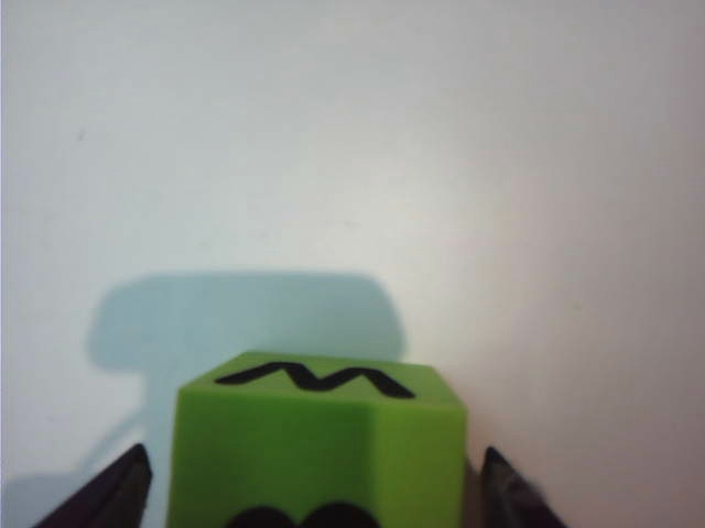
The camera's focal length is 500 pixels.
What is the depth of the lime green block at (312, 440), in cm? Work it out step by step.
True span ≈ 5.0 cm
Endpoints: (174, 440), (464, 440)
Apparent span = 464 - 174 = 290 px
Depth = focal length * true span / apparent span = 500 * 5.0 / 290 = 8.6 cm
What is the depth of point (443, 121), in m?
0.140
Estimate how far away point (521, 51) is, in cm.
14.1
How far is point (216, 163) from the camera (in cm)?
13.8
